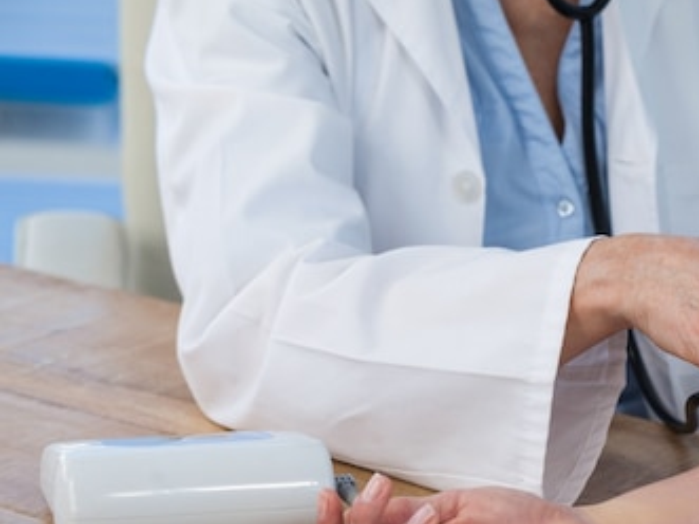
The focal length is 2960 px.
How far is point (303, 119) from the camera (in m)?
1.611
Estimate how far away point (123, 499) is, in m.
1.356
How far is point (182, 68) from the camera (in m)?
1.654
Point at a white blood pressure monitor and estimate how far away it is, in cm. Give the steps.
Location: (184, 491)
Opposite edges: (47, 499), (334, 484)
Apparent span = sqrt((334 - 47)**2 + (499 - 484)**2) = 287 px
Physical span ~ 13.3 cm
Depth = focal length * physical span / apparent span = 2960 * 13.3 / 287 = 137.2 cm
